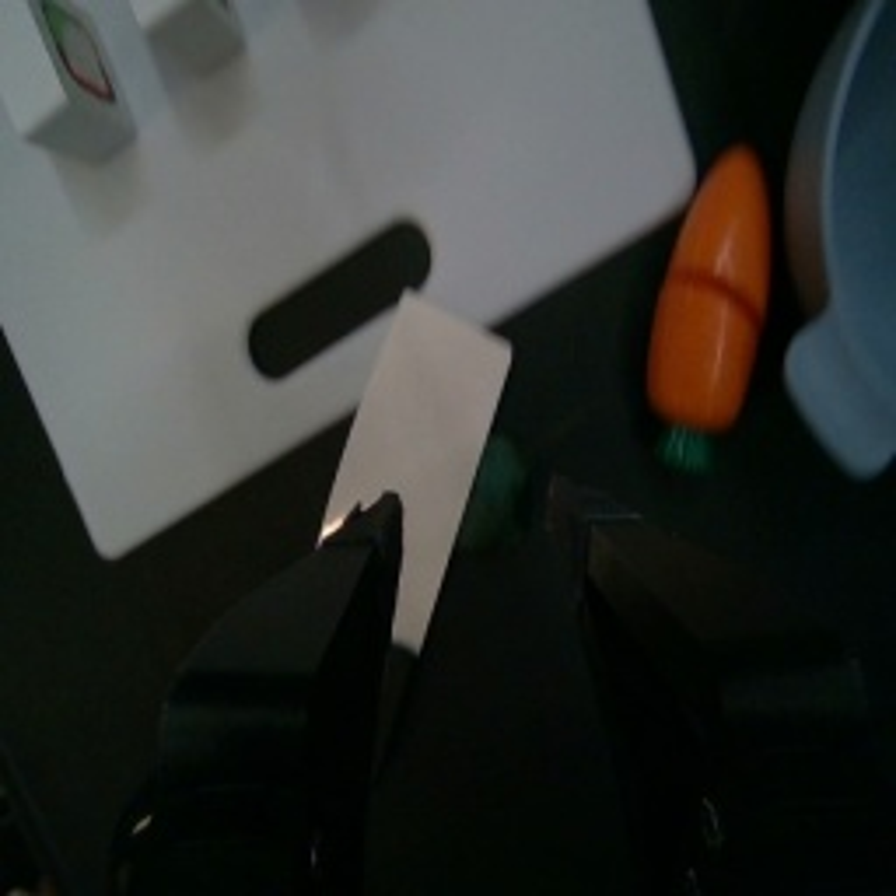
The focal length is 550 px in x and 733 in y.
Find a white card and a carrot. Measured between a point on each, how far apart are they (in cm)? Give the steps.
White card: pixel (425, 418), depth ≈ 23.2 cm
Carrot: pixel (715, 295), depth ≈ 19.4 cm
Gap across the image ≈ 10.9 cm
Depth gap = 23.2 − 19.4 = 3.8 cm
Distance = √(gap across the image² + depth gap²) = √(10.9² + 3.8²) = 11.5 cm
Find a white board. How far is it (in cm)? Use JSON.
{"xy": [526, 141], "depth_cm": 22.2}
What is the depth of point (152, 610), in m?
0.25
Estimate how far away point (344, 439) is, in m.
0.24
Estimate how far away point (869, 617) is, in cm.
22.9
